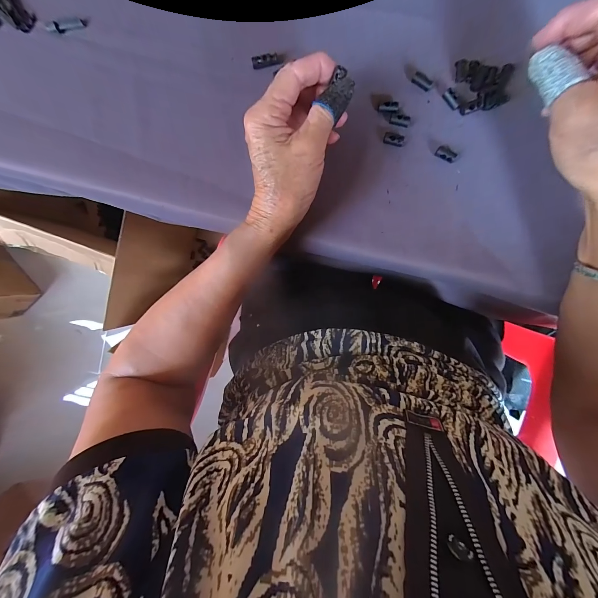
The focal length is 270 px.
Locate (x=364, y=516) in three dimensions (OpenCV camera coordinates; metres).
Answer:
(0.032, 0.108, 0.136)

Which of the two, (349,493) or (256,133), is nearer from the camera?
(349,493)

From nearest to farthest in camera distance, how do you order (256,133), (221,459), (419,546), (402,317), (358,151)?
(419,546) → (221,459) → (256,133) → (358,151) → (402,317)

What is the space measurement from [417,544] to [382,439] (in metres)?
0.053

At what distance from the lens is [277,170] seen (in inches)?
8.22

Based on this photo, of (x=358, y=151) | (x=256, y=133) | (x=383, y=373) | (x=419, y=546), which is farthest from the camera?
(x=358, y=151)

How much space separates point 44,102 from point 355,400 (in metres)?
0.411

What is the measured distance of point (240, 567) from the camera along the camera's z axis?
0.122m

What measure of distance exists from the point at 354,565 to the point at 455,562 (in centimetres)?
4.9

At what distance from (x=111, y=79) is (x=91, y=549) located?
0.375 m

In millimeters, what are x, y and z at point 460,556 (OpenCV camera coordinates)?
(76, 121, 129)

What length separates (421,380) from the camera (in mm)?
236

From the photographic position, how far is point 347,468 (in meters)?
0.158

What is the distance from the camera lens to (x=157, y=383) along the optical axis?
0.263 meters

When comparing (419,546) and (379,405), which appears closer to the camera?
(419,546)

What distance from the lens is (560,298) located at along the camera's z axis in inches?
10.51

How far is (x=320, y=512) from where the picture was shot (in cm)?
13.9

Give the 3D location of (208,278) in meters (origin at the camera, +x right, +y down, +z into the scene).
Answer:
(-0.081, -0.019, 0.246)

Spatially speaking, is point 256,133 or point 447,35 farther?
point 447,35

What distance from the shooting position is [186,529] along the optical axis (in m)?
0.138

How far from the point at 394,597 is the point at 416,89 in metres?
0.362

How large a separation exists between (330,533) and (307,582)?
0.81 inches

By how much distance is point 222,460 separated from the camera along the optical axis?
0.601 feet
